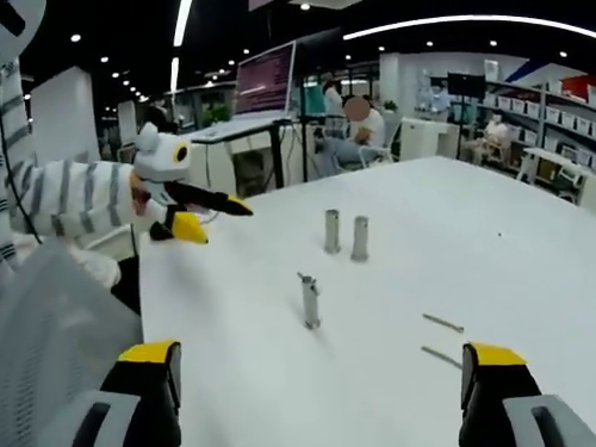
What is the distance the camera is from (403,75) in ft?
16.02

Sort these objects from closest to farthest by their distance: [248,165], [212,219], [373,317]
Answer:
1. [373,317]
2. [212,219]
3. [248,165]

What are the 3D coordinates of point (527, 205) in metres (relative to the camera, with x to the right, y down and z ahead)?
(0.648, -0.062, 0.497)

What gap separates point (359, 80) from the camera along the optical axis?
515.3cm

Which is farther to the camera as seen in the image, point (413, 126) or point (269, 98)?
point (413, 126)

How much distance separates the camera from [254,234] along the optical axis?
1.487 feet

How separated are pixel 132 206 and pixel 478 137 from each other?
510.7 centimetres

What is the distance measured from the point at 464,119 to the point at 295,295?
409.7 cm

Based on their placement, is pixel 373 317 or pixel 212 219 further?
pixel 212 219

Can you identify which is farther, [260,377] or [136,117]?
[136,117]

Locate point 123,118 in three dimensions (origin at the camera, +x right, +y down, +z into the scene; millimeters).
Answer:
(-3726, -2255, 4089)

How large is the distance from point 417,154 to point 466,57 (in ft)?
10.40

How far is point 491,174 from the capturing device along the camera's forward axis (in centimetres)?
76.2

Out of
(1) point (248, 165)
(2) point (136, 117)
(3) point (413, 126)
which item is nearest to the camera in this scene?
(1) point (248, 165)

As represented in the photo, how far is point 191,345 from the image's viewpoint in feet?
0.78

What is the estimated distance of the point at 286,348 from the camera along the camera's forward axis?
23.1cm

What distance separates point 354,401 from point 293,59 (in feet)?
2.55

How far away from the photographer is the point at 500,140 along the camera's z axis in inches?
116.70

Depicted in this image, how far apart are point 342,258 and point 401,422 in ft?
0.81

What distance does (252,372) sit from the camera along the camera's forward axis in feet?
0.68

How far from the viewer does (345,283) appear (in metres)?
0.31

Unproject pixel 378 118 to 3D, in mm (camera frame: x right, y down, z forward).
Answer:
(713, -958, 2069)

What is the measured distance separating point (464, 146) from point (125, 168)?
458.7cm
